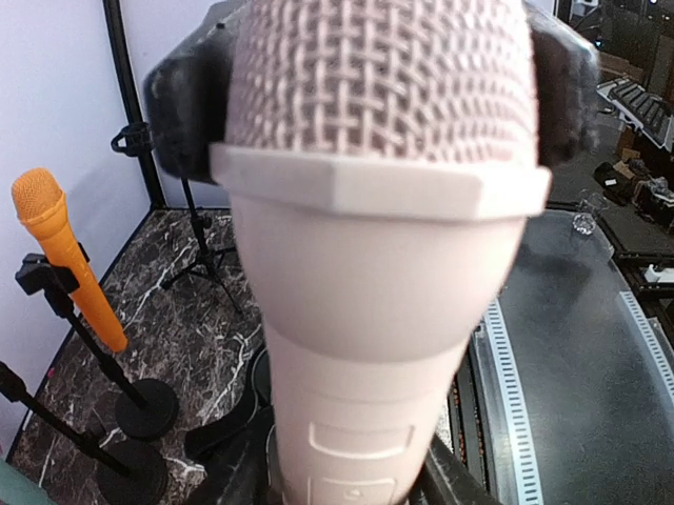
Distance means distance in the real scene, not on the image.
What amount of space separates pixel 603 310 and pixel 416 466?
0.77m

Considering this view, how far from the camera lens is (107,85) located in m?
0.69

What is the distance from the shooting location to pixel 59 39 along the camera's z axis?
0.49 meters

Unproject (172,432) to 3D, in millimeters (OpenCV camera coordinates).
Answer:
(-232, 266, 459)

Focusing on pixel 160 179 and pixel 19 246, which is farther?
pixel 160 179

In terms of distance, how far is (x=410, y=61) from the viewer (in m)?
0.04

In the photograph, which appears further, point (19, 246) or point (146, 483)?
point (19, 246)

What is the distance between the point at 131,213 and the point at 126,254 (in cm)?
13.4

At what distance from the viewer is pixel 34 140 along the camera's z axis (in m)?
0.49

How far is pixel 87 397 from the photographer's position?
489mm

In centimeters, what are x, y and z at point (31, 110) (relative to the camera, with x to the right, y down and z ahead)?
(-54.5, -26.3, 46.9)

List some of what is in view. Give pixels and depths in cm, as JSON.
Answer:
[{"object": "orange microphone", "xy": [63, 253], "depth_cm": 26.5}]

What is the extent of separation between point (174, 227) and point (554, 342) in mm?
877

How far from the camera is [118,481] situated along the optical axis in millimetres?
375

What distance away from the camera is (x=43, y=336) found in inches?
21.11

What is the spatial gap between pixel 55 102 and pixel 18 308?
1.315ft

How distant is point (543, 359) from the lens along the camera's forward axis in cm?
52.9

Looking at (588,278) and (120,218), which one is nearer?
(588,278)
